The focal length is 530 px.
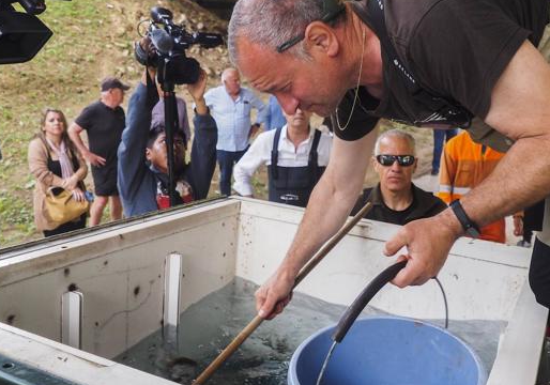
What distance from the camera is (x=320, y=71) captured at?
4.50 feet

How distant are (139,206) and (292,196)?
104 cm

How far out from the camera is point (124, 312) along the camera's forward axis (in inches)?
81.7

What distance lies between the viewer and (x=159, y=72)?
9.57ft

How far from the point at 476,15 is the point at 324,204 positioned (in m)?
1.04

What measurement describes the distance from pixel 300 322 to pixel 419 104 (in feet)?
4.24

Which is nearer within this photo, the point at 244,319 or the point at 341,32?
the point at 341,32

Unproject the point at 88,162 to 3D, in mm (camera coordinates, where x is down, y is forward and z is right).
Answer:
(-276, 4866, -1673)

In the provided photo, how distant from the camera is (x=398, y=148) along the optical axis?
9.82ft

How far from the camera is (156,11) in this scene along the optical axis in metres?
3.05

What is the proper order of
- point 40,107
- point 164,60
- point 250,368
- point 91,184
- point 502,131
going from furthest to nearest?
point 40,107, point 91,184, point 164,60, point 250,368, point 502,131

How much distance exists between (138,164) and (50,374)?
8.67ft

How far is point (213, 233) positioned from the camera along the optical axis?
248 centimetres

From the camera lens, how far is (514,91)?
106cm

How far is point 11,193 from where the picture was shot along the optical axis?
6.54 metres

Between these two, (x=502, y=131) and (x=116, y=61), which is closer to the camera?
(x=502, y=131)

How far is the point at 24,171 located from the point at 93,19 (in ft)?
14.2

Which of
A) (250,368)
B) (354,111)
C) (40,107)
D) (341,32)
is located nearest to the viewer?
(341,32)

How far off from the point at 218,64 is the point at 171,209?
8.68m

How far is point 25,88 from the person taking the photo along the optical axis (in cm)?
855

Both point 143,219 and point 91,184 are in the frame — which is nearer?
point 143,219

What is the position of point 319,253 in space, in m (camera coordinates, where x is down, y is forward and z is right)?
(0.23, 1.99, 0.17)

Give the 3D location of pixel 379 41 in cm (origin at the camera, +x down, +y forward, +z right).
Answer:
(-38, 133, 26)
